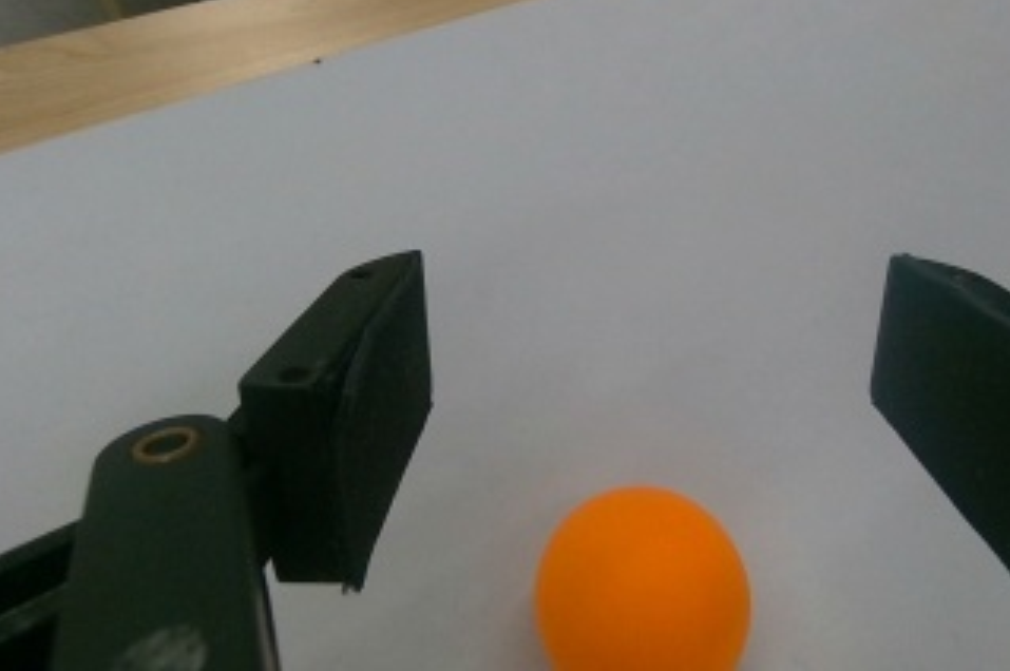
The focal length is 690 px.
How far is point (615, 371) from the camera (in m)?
0.18
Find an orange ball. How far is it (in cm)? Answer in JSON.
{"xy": [641, 580], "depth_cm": 11.6}
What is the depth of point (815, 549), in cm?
15.8
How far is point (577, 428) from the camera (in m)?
0.17
